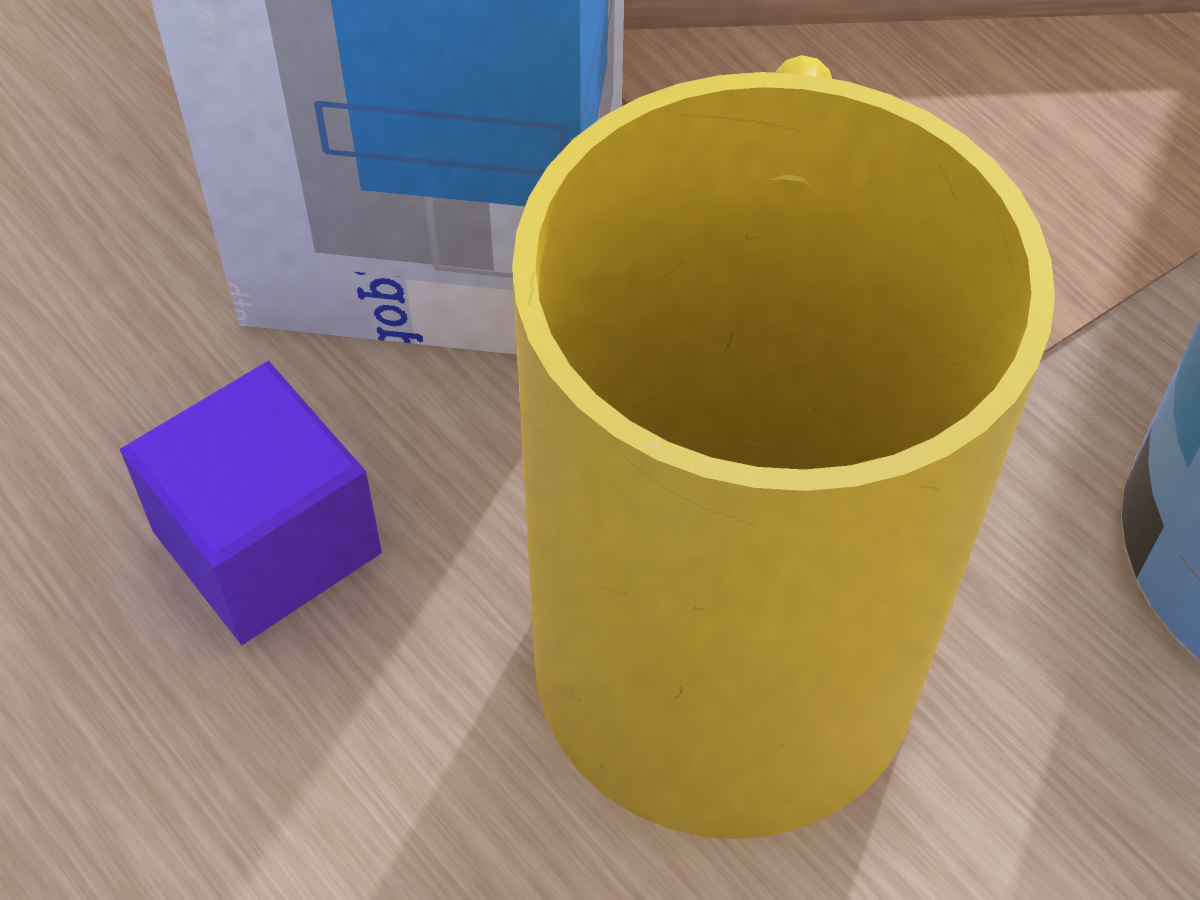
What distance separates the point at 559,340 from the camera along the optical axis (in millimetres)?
258

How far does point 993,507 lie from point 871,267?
8.7cm

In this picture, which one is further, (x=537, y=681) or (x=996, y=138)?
(x=996, y=138)

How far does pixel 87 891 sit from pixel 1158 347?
0.762 feet

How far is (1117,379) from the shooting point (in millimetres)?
352

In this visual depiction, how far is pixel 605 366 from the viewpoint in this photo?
28.1 cm

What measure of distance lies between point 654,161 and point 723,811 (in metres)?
0.109

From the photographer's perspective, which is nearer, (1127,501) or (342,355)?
(1127,501)

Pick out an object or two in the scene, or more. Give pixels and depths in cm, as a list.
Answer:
- mug (768, 348): 29.2 cm

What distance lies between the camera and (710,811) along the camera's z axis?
0.288m

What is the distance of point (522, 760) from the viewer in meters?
0.305

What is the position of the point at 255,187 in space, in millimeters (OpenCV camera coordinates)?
(-64, -49, 321)

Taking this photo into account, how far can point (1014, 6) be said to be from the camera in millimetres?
407

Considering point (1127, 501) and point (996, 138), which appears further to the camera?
point (996, 138)

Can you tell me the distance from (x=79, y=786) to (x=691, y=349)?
0.131 m

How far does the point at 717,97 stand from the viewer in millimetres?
243

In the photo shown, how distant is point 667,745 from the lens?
0.271 meters

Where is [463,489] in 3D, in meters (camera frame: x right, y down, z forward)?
(-0.027, 0.008, 0.336)
